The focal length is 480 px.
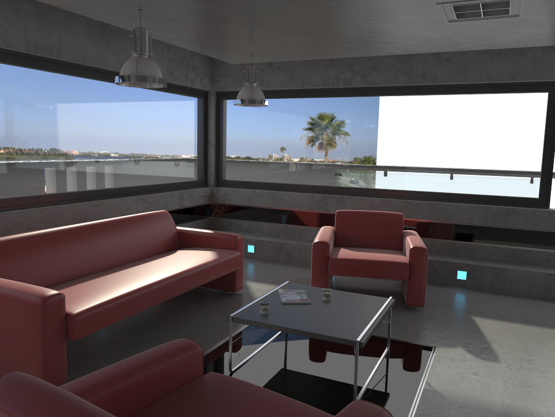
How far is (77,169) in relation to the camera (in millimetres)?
5378

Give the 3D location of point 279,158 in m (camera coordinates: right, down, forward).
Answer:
(0.03, -0.75, 7.27)

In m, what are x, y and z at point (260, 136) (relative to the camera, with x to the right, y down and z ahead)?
(-0.25, -1.11, 7.37)

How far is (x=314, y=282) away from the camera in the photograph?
5.07 meters

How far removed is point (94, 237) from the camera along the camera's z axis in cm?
440

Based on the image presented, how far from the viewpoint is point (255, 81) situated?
529 centimetres

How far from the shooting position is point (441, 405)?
310cm

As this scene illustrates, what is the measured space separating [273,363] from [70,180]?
10.4 ft

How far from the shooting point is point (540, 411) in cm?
306

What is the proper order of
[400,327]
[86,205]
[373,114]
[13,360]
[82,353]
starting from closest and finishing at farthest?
[13,360] → [82,353] → [400,327] → [86,205] → [373,114]

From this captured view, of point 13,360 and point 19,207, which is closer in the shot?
point 13,360

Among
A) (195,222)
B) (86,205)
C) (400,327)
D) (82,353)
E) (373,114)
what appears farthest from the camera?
(195,222)

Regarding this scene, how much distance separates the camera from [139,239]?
16.0 ft

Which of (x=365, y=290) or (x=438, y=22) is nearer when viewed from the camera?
(x=438, y=22)

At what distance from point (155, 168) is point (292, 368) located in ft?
12.8

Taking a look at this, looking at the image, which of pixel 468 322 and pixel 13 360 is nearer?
pixel 13 360

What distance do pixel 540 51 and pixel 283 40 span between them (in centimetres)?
311

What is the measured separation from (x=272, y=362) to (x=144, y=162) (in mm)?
3672

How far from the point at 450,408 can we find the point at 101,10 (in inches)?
149

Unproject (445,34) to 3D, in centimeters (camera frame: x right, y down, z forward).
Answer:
(147, -153, 422)

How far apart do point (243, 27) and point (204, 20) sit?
357mm

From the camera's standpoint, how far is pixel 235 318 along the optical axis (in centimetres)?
341

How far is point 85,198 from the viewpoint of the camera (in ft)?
17.8
